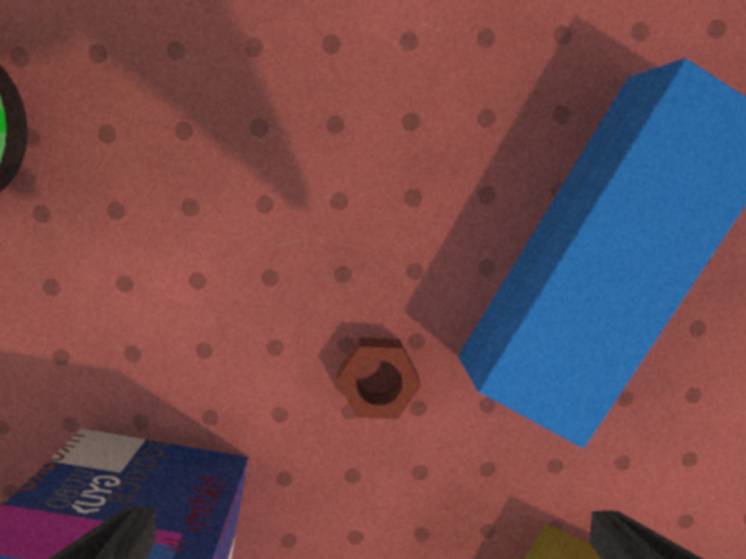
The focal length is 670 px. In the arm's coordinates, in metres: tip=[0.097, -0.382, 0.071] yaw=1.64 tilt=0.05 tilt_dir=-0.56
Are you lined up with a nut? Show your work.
Nut: at (384, 400)
Where the gripper would land: (364, 359)
Error right in the picture: about 0.008 m
Error up in the picture: about -0.017 m
Picture right, in the arm's axes = (cos(yaw), sin(yaw)) = (cos(1.64), sin(1.64)) = (-0.069, 0.998)
Picture up, in the arm's axes = (-sin(yaw), cos(yaw)) = (-0.998, -0.069)
Move = error right * picture right + error up * picture up = 0.008 * (-0.069, 0.998) + (-0.017) * (-0.998, -0.069) = (0.016, 0.009) m
New position = tip + move = (0.097, -0.382) + (0.016, 0.009) = (0.113, -0.373) m
Distance to move = sqrt(0.016^2 + 0.009^2) = 0.018 m
Lined up (within 0.02 m)? 0.018 < 0.02, so yes
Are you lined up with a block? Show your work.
Block: at (620, 247)
Where the gripper would land: (364, 359)
Error right in the picture: about 0.073 m
Error up in the picture: about 0.044 m
Picture right, in the arm's axes = (cos(yaw), sin(yaw)) = (cos(1.64), sin(1.64)) = (-0.069, 0.998)
Picture up, in the arm's axes = (-sin(yaw), cos(yaw)) = (-0.998, -0.069)
Move = error right * picture right + error up * picture up = 0.073 * (-0.069, 0.998) + 0.044 * (-0.998, -0.069) = (-0.049, 0.070) m
New position = tip + move = (0.097, -0.382) + (-0.049, 0.070) = (0.048, -0.312) m
Distance to move = sqrt((-0.049)^2 + 0.070^2) = 0.085 m
Lined up (within 0.02 m)? 0.085 >= 0.02, so no
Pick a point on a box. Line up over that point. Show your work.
Box: at (99, 492)
Where the gripper would land: (364, 359)
Error right in the picture: about -0.082 m
Error up in the picture: about -0.036 m
Picture right, in the arm's axes = (cos(yaw), sin(yaw)) = (cos(1.64), sin(1.64)) = (-0.069, 0.998)
Picture up, in the arm's axes = (-sin(yaw), cos(yaw)) = (-0.998, -0.069)
Move = error right * picture right + error up * picture up = -0.082 * (-0.069, 0.998) + (-0.036) * (-0.998, -0.069) = (0.042, -0.079) m
New position = tip + move = (0.097, -0.382) + (0.042, -0.079) = (0.139, -0.461) m
Distance to move = sqrt(0.042^2 + (-0.079)^2) = 0.089 m
Lined up to begin with (within 0.02 m)? 0.089 >= 0.02, so no
